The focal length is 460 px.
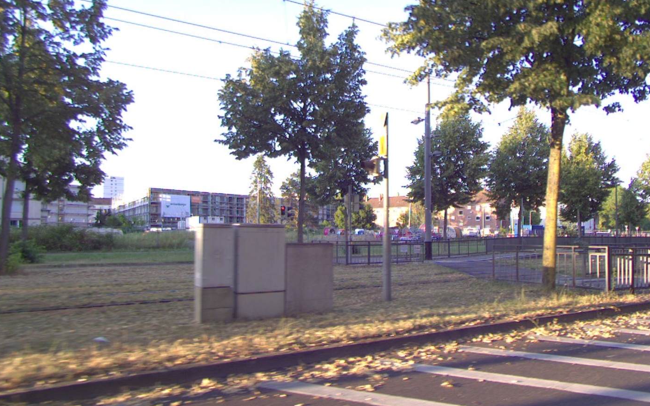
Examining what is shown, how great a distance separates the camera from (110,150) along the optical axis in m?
15.9

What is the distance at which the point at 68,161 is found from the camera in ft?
83.4

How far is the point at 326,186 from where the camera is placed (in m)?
32.4

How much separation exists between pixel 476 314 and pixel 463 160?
107 ft

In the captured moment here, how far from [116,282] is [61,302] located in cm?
296

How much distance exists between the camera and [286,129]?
19937 millimetres

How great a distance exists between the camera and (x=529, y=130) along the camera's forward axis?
42.9 meters

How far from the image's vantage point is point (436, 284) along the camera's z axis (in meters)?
10.5

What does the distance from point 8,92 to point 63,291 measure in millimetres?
8611

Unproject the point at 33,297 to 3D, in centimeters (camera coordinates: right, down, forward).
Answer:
(-540, 169, 843)

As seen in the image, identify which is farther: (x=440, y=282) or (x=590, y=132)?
(x=590, y=132)

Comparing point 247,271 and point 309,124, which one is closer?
point 247,271

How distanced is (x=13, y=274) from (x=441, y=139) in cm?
3181

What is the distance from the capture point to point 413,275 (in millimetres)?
12393

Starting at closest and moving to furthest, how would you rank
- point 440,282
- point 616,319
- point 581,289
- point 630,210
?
point 616,319 < point 581,289 < point 440,282 < point 630,210

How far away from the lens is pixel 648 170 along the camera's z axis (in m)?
33.6

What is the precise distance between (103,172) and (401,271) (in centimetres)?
1902

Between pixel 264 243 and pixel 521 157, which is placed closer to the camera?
pixel 264 243

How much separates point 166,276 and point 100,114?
230 inches

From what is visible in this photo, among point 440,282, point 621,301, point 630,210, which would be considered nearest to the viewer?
point 621,301

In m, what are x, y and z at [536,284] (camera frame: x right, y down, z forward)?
(4.28, 1.60, 9.20)

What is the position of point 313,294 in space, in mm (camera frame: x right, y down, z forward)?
(-189, 1401, 7215)

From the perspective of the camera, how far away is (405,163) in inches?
1557
